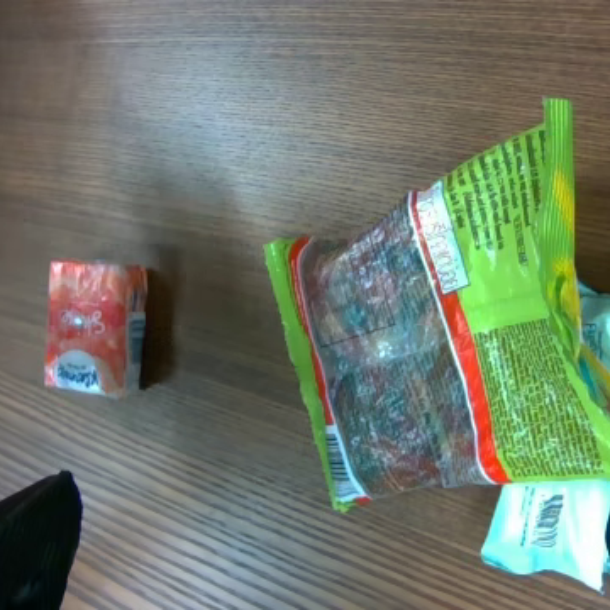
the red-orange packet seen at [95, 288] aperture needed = 0.052 metres
